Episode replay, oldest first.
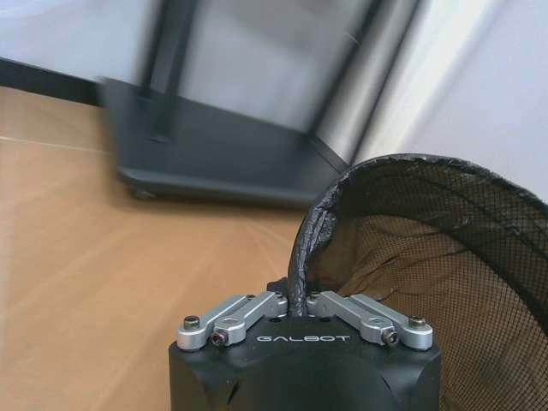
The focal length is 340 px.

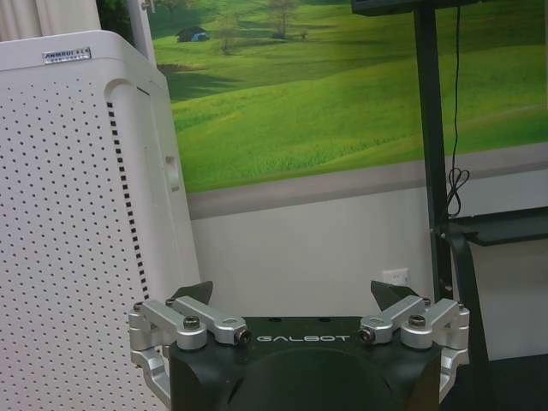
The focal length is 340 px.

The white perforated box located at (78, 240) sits 52 cm from the camera.
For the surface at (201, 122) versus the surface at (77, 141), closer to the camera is the surface at (77, 141).
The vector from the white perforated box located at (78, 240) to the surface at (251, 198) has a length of 59 cm.
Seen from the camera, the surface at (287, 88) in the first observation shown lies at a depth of 109 cm.
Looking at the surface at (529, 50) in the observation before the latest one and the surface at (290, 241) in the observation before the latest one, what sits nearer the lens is the surface at (290, 241) in the observation before the latest one.
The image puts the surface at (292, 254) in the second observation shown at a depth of 108 cm.
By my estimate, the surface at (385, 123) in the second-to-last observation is 118 cm from the camera.
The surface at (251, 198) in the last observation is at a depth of 106 cm.
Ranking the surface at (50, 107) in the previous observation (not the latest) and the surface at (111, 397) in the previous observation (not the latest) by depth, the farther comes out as the surface at (50, 107) in the previous observation (not the latest).
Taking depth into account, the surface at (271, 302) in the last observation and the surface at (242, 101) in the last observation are 64 cm apart.
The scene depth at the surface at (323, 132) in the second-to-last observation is 113 cm.
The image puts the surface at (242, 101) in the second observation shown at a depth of 101 cm.
